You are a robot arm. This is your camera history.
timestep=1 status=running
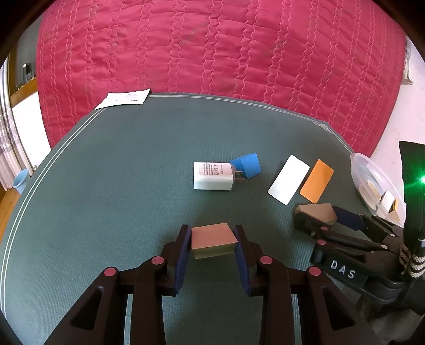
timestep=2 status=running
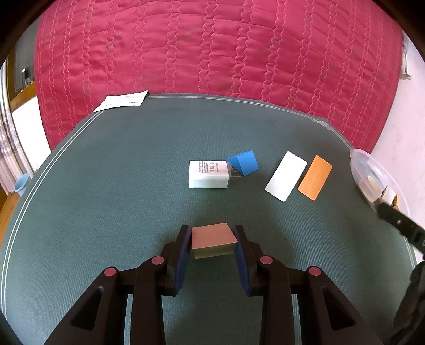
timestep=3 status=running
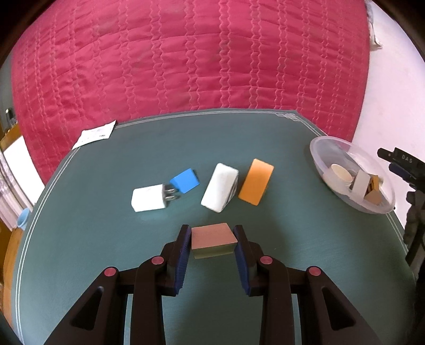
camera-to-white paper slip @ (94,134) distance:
15.6 inches
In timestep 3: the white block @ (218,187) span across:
1.5 inches
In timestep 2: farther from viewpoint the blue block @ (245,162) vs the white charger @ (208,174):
the blue block
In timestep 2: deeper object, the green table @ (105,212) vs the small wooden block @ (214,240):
the green table
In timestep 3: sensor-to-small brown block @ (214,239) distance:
4.1 inches
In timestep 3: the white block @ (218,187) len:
2.4 inches
